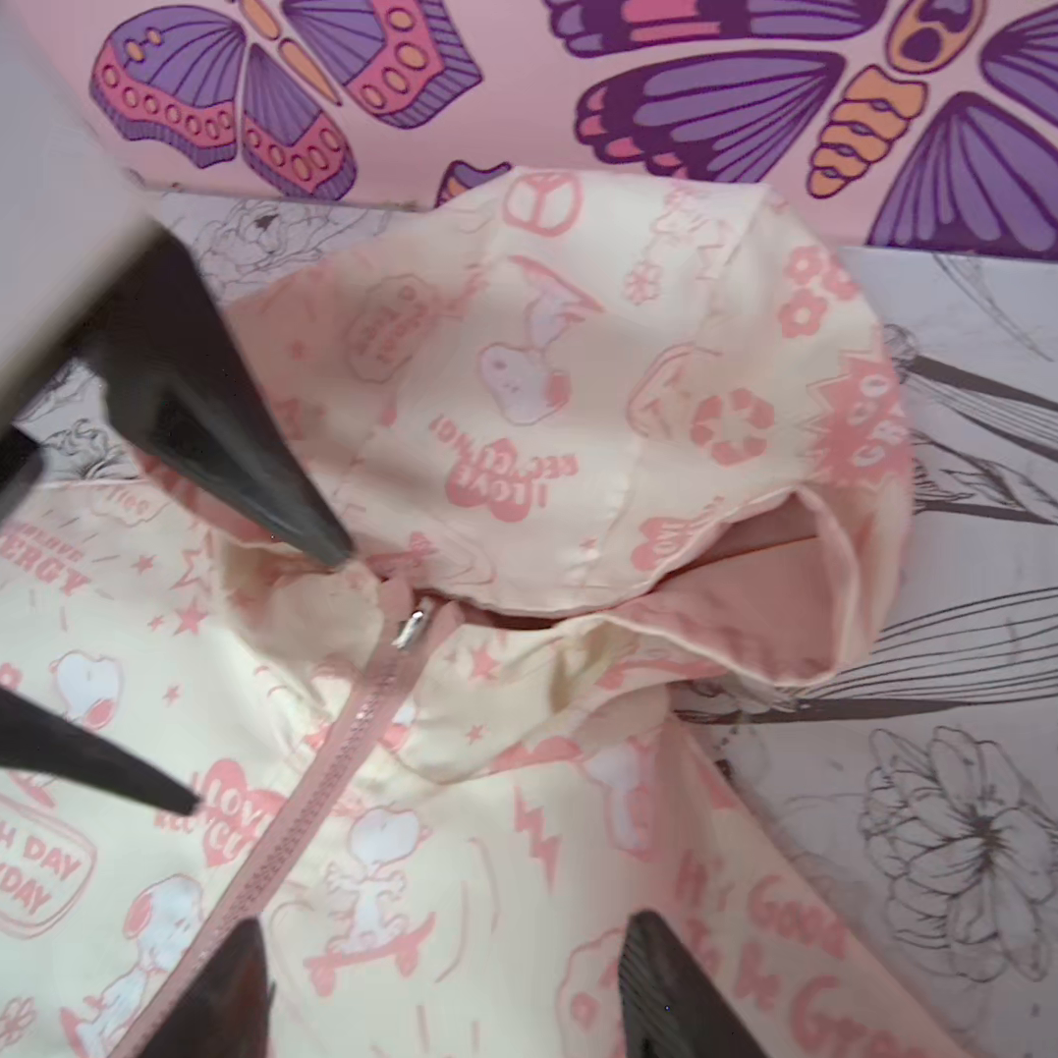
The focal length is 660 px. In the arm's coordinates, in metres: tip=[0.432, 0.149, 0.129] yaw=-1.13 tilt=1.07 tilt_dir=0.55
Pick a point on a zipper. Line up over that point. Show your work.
Zipper: pixel (397, 660)
Spot straight below the gripper: (516, 1006)
Offset right in the image ≈ -0.037 m
Offset up in the image ≈ 0.099 m
Image right, in the arm's axes = (cos(yaw), sin(yaw)) = (cos(-1.13), sin(-1.13)) = (0.427, -0.904)
Image up, in the arm's axes = (-sin(yaw), cos(yaw)) = (0.904, 0.427)
Move = offset right * image right + offset up * image up = -0.037 * (0.427, -0.904) + 0.099 * (0.904, 0.427) = (0.074, 0.076) m
Goal = tip + move = (0.432, 0.149) + (0.074, 0.076) = (0.506, 0.225) m
Distance to move = sqrt(0.074^2 + 0.076^2) = 0.106 m
Lined up before the move (within 0.02 m)? 0.106 >= 0.02, so no
